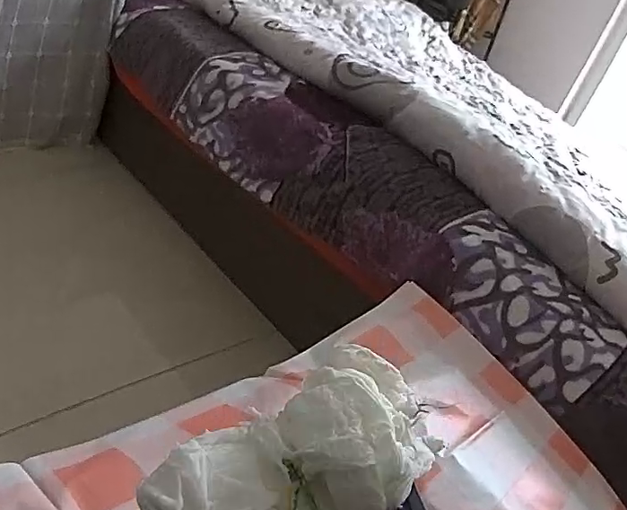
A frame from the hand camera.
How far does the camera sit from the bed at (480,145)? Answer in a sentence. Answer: That's 81.4 cm.
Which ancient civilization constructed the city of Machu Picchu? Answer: The Inca civilization.
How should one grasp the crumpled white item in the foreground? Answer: Gently, with a light grip.
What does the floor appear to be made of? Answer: The floor appears to be made of smooth, pale tiles.
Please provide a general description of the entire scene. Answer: The scene shows part of a bedroom with a bed dressed in purple and white patterned bedding beside a pale floor. In the foreground, a crumpled white item rests on a surface covered in an orange and white checked pattern. Bright light enters from the right.
